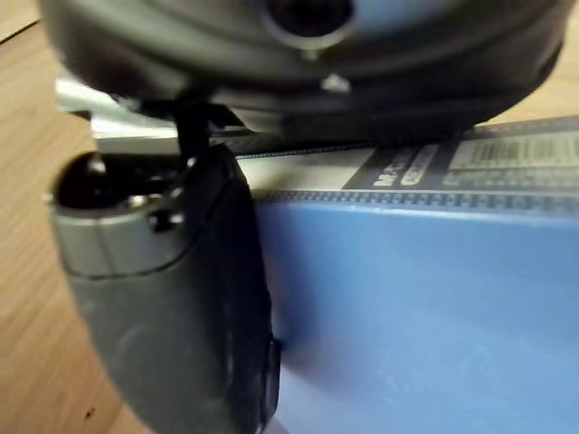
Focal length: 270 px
(1) the depth at the spot at pixel (383, 290), in mm?
Solution: 66
(2) Give the pixel coordinates of a blue cover.
Solution: (433, 316)
(3) How far away does the spot at pixel (393, 308) sit from the point where this was shot, in mm?
Solution: 67
